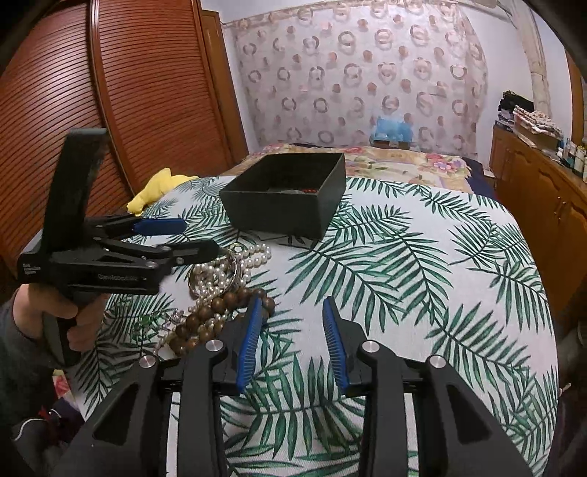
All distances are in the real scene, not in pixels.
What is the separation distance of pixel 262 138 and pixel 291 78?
0.750 metres

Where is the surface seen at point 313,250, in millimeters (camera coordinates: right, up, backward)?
(22, -2, -240)

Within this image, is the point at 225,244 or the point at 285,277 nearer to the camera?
the point at 285,277

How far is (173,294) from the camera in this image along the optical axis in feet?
0.732

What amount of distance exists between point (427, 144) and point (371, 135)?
1.723 ft

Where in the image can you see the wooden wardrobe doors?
(110, 92)

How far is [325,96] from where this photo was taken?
170.3 centimetres

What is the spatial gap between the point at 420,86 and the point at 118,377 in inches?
88.48

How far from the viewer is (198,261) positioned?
0.169m

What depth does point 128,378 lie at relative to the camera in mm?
52

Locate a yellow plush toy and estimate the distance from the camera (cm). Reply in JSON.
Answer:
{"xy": [161, 187], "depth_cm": 66.5}

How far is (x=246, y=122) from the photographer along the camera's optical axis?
7.088ft

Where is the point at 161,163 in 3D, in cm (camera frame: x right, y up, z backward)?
(-64.9, 41.7, -92.6)

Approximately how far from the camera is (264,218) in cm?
26.0

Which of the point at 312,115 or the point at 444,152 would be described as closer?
the point at 444,152

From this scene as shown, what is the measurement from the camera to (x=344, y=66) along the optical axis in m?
1.446

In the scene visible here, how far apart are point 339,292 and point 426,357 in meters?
0.094

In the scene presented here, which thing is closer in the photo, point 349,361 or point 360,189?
point 349,361

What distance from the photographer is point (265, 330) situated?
0.176m
